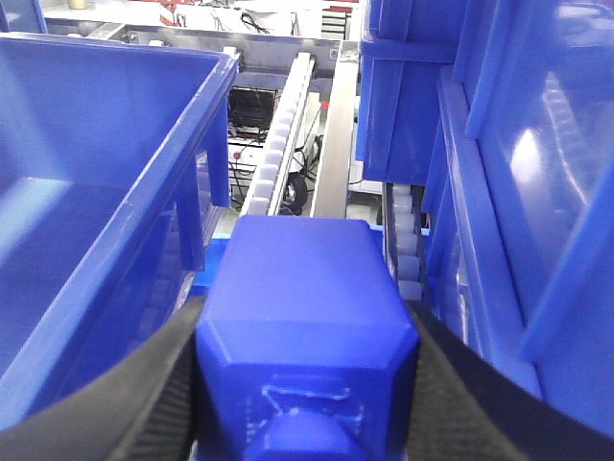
* **point x=411, y=269 depth value:** 20 in
* **lens-to-point x=226, y=438 distance:** 4 in
* **point x=585, y=363 observed depth:** 7 in
* **front-most of point x=602, y=416, point x=524, y=386:** point x=602, y=416
* **sensor-to-point x=225, y=442 distance:** 4 in
* **estimated depth of point x=221, y=275:** 4 in
* **distance point x=226, y=438 to point x=585, y=363:** 6 in
